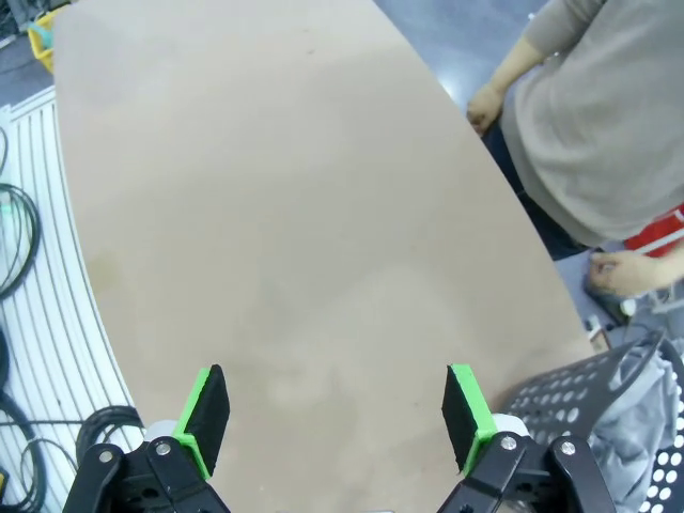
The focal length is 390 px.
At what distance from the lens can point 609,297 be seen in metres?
1.675

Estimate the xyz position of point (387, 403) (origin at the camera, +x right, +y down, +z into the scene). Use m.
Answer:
(0.053, 0.157, 0.435)

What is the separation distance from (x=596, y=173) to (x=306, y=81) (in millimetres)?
472

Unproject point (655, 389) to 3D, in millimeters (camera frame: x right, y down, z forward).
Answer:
(373, 143, 337)

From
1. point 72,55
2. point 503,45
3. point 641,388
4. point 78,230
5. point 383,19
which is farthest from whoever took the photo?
point 503,45

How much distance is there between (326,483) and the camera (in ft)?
1.293

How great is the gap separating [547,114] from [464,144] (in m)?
0.163

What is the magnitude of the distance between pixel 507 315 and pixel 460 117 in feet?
1.056

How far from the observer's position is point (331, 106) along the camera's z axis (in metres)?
0.528

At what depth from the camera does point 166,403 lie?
0.380m

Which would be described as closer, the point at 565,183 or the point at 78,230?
the point at 78,230

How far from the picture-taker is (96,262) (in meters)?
0.402

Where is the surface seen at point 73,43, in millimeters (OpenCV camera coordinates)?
(-467, -392, 472)

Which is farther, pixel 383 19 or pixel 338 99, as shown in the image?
pixel 383 19

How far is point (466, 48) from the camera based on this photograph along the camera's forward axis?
73.85 inches

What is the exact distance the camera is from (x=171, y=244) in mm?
429

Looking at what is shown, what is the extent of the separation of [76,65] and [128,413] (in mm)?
554

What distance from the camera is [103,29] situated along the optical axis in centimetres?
49.1

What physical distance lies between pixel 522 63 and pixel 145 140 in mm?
651

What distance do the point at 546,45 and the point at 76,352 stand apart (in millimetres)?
933

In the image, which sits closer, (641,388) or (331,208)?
(641,388)

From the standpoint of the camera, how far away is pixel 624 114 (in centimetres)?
40.9

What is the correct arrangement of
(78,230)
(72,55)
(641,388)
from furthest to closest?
(72,55) > (78,230) > (641,388)
